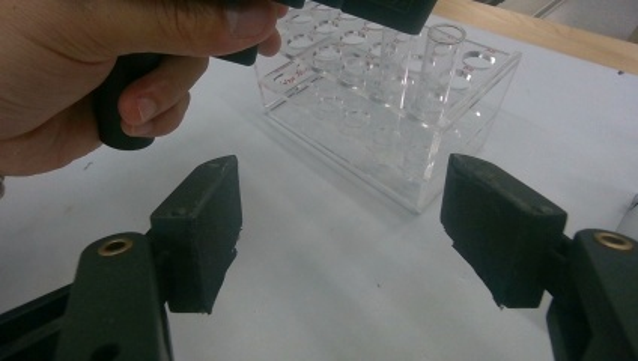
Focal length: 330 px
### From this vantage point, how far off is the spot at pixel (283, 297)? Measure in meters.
0.177 m.

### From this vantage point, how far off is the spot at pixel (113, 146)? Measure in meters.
0.149 m.

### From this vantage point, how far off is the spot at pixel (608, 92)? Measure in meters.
0.261 m.

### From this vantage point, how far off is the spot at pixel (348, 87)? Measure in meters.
0.182 m.

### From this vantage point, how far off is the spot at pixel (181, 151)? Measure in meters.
0.255 m.

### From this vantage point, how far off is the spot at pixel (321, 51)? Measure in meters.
0.203 m.

